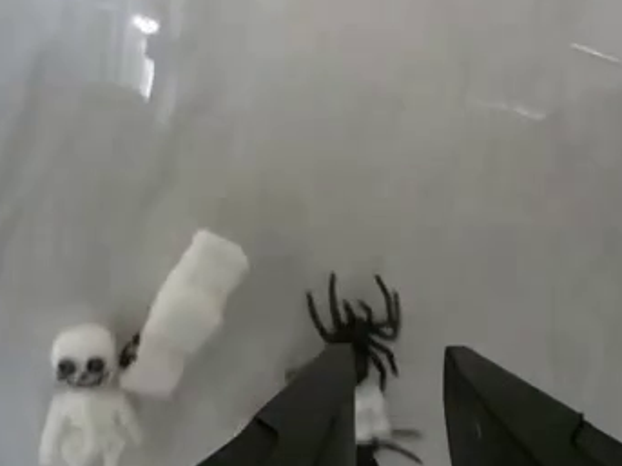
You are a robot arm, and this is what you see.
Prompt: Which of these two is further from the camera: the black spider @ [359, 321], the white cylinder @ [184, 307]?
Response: The black spider is the farther one.

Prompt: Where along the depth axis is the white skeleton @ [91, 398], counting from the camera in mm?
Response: It's about 113 mm away.

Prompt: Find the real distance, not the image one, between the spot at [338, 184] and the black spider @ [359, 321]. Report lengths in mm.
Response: About 33 mm, straight-line.

